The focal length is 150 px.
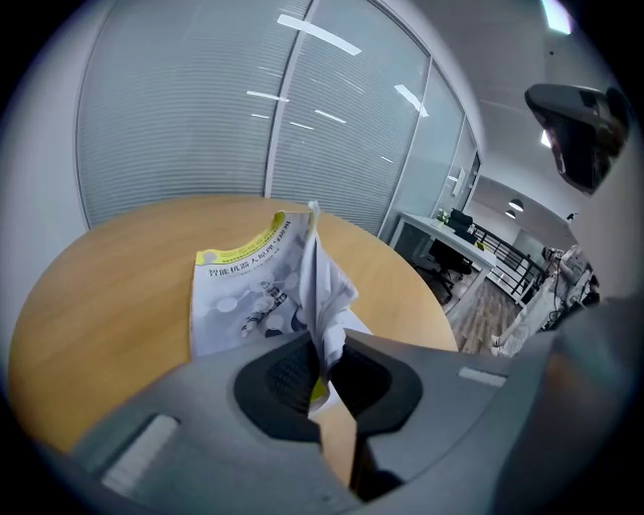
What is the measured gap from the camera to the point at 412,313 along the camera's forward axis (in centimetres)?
23.1

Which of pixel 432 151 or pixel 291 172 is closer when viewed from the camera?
pixel 291 172

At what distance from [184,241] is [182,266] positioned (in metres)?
0.089

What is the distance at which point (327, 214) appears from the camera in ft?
2.165

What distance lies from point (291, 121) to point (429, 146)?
142.0 cm

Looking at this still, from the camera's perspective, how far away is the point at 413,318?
0.221 metres

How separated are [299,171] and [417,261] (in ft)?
7.364

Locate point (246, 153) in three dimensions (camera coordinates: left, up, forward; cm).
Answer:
(35.9, 50.6, 61.2)

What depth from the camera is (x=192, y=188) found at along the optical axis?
570mm

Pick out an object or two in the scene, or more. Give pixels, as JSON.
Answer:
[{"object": "book", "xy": [243, 293]}]

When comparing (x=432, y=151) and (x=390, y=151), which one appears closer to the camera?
(x=390, y=151)

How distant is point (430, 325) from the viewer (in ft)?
0.696

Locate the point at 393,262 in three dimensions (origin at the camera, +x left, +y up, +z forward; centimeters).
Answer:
(-20.6, -1.4, 39.5)

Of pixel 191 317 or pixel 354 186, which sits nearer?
pixel 191 317

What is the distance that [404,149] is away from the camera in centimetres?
102.7

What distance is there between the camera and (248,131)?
0.555m

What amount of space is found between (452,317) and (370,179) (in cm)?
170.7

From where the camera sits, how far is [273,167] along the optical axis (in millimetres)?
709
